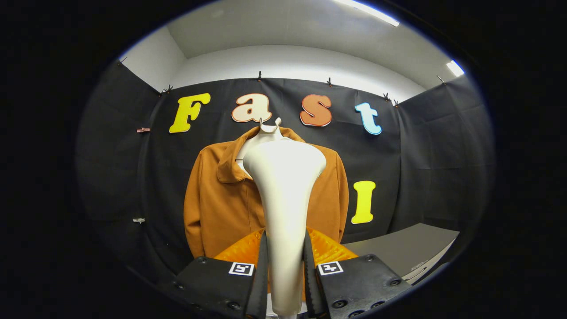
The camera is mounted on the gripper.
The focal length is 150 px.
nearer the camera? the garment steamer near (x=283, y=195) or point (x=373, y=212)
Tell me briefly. That's the garment steamer near (x=283, y=195).
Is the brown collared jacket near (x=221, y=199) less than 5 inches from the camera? no
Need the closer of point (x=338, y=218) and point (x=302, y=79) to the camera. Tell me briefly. Point (x=338, y=218) is closest.
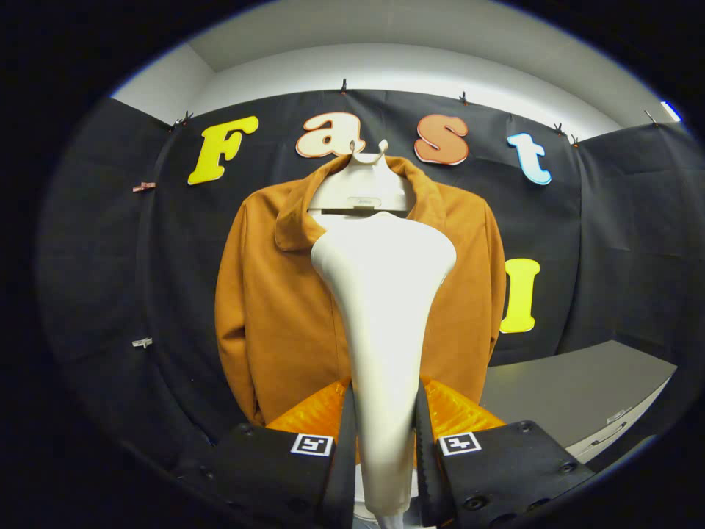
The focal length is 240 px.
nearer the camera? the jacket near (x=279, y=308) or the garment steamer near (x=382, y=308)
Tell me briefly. That's the garment steamer.
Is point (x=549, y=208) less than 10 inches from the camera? no
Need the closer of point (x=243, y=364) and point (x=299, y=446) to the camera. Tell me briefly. Point (x=299, y=446) is closest.
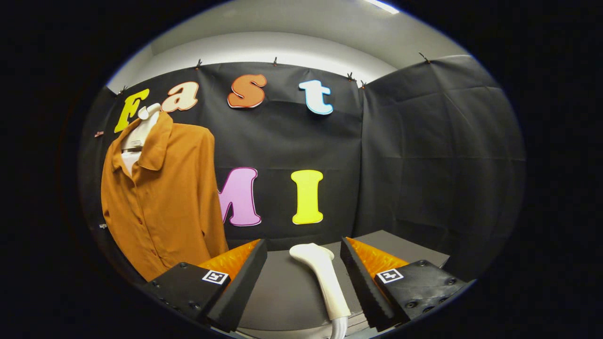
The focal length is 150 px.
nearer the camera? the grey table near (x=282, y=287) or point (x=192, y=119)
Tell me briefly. That's the grey table near (x=282, y=287).
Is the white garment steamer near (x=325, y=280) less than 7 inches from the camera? no
